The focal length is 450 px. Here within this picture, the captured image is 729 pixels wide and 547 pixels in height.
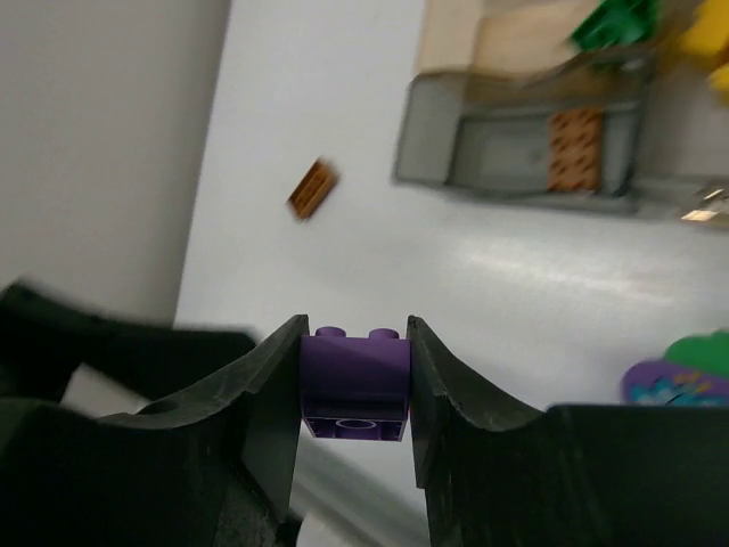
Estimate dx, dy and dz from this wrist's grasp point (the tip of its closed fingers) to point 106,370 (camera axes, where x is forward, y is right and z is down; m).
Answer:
(0.074, -0.129, 0.032)

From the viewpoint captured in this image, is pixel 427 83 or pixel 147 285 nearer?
pixel 427 83

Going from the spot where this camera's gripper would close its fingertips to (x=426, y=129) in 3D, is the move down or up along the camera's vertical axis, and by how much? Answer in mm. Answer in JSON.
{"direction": "up", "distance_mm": 128}

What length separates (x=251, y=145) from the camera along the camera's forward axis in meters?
0.577

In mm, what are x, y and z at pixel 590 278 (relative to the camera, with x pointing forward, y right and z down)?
(299, 145, 6)

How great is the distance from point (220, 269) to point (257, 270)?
85 millimetres

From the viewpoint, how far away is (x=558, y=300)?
31.1 centimetres

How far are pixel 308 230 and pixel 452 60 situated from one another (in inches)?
8.96

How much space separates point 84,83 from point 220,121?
172mm

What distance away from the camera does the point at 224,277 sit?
0.586 m

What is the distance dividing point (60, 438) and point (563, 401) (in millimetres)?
316

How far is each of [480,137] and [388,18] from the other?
17.8 centimetres

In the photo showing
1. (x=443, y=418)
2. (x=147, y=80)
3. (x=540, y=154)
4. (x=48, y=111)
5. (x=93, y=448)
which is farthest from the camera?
(x=147, y=80)

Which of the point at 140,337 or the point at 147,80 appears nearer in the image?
the point at 140,337

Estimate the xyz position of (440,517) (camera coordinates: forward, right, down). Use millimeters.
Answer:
(71, 11, 40)

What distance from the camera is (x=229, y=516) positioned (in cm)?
7.2

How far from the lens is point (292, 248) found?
0.502 metres

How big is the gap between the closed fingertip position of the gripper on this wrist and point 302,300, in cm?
34.3

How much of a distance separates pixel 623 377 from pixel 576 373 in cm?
4.6

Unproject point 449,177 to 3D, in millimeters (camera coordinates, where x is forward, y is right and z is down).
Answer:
(372, 62, -77)

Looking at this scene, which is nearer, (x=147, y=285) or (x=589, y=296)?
(x=589, y=296)

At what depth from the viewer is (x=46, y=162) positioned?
0.563 meters

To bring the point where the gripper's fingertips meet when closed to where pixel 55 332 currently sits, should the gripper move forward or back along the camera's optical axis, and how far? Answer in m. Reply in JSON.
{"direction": "forward", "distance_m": 0.056}

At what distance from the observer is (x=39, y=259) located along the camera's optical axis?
57.5 cm

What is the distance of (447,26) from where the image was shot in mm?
340

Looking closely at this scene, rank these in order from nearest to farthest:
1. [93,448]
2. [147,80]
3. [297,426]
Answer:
[93,448], [297,426], [147,80]

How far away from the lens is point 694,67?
0.874 ft
